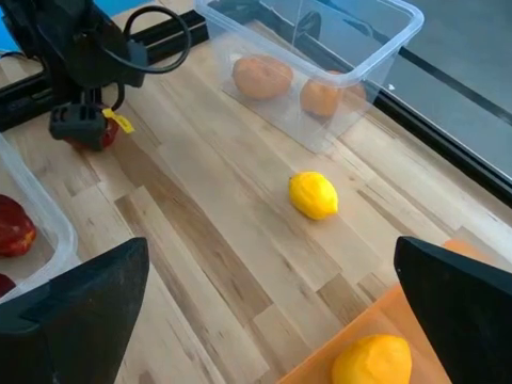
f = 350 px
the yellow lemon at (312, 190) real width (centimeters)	6
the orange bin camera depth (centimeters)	37
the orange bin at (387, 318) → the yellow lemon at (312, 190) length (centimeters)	16
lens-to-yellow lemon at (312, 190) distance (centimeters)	42
